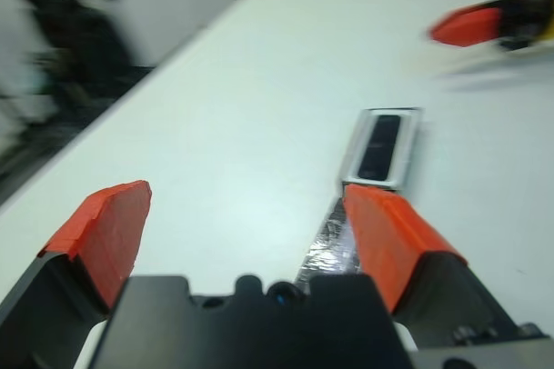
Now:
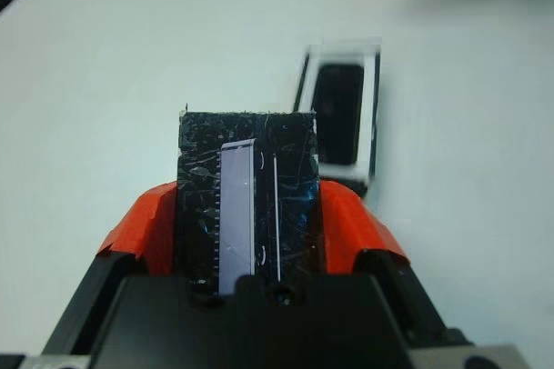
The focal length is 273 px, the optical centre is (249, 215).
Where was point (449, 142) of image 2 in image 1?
[465, 172]
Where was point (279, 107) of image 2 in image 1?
[343, 146]
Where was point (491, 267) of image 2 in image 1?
[483, 252]
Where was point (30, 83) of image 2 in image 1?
[181, 127]
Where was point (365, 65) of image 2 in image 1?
[404, 120]
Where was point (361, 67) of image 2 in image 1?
[401, 121]
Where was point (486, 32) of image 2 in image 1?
[510, 95]
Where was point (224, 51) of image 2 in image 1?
[307, 109]
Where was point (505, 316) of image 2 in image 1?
[488, 283]
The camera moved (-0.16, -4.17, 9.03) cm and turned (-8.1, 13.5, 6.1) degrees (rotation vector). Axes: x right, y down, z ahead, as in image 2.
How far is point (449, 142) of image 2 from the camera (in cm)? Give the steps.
Same point in image 1: (465, 172)
Lens distortion: small
Corrected for the turn = (465, 172) rotated by (8.1, -13.5, -6.1) degrees = (374, 123)
Disparity in x = 374 - 449 = -75 px
Pixels from centre = 374 - 249 = 125 px
Depth = (focal length * move right - pixels from centre * move ahead) / disparity = (273 * (-0.16) - 125 * 9.03) / (-75) = (-43.68 - 1128.75) / (-75) = -1172.43 / (-75) = 15.6 cm
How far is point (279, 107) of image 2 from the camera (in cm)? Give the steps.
Same point in image 1: (343, 146)
Lens distortion: small
Corrected for the turn = (343, 146) rotated by (8.1, -13.5, -6.1) degrees = (268, 101)
Disparity in x = 268 - 279 = -11 px
Pixels from centre = 268 - 249 = 19 px
Depth = (focal length * move right - pixels from centre * move ahead) / disparity = (273 * (-0.16) - 19 * 9.03) / (-11) = (-43.68 - 171.57) / (-11) = -215.25 / (-11) = 19.6 cm
